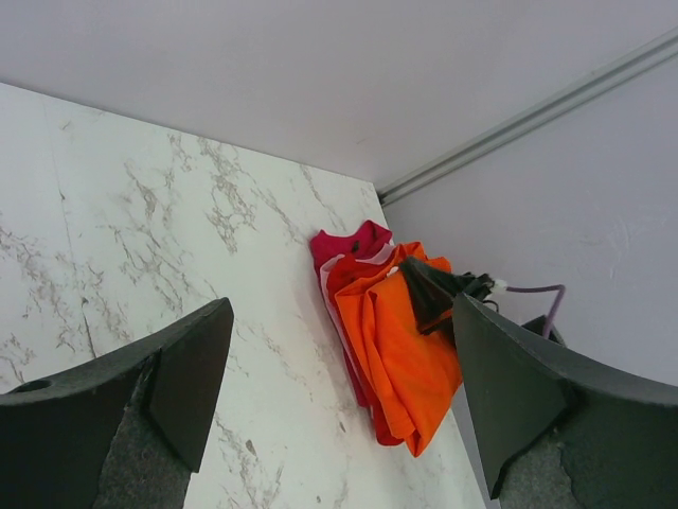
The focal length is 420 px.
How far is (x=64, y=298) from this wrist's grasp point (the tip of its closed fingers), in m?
0.238

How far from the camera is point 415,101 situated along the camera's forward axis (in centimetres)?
52.8

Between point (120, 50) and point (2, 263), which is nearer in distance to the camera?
point (2, 263)

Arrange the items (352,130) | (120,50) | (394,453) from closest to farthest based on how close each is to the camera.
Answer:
1. (120,50)
2. (394,453)
3. (352,130)

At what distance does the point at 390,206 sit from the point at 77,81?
1.874 feet

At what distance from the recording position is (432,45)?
429mm

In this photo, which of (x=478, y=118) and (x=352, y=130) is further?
(x=478, y=118)

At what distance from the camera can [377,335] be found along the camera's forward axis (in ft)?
1.500

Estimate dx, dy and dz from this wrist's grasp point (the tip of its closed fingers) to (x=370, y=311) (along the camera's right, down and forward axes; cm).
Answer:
(2.9, 4.1, 30.1)

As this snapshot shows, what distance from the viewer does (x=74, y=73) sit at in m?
0.323

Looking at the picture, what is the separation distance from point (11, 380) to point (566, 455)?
0.300 m

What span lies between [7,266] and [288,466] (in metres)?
0.277

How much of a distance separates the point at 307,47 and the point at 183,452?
1.189 feet

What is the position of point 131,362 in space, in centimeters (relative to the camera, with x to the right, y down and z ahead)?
(-4.5, 2.3, 8.7)

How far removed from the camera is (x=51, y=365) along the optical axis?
0.266 metres

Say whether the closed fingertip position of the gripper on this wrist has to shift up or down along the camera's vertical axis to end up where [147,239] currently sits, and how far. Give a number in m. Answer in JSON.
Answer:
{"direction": "up", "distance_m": 0.033}

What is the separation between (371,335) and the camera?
45.3 centimetres

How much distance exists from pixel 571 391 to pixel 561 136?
68.1 cm

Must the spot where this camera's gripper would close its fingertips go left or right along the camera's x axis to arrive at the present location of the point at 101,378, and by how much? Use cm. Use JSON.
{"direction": "left", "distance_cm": 4.5}

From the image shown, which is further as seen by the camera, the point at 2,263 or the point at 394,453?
the point at 394,453

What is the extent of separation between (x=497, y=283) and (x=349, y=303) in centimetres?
25.3

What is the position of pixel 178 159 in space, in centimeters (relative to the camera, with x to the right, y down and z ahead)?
(-16.8, -9.7, 41.6)

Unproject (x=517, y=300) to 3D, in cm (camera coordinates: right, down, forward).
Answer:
(28.5, 7.4, 68.4)

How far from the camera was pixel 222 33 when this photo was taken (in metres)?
0.331

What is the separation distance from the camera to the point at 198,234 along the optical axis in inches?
15.79

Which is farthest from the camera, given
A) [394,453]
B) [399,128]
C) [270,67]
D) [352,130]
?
[399,128]

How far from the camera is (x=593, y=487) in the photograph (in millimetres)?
67
